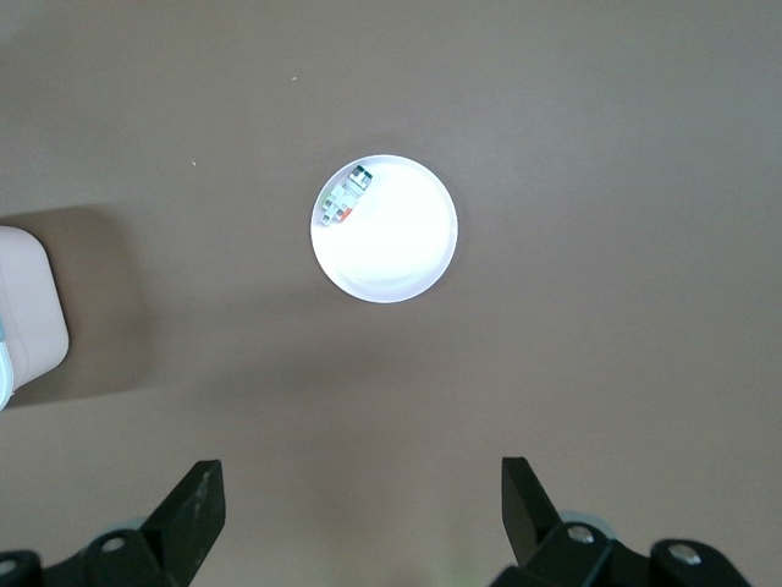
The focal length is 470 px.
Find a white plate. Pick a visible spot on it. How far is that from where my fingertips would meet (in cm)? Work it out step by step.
Where the fingertips would meet: at (362, 467), depth: about 16.4 cm
White plate: at (386, 253), depth: about 61.3 cm
Forward = object depth - fingertip depth = 61.3 - 16.4 = 44.9 cm
Right of the fingertips: about 0.2 cm
Down from the fingertips: about -11.4 cm
Distance = sqrt(forward^2 + right^2 + down^2) = sqrt(44.9^2 + 0.2^2 + (-11.4)^2) = 46.3 cm
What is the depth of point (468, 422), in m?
0.650
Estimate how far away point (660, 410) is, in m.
0.640
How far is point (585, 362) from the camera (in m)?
0.632
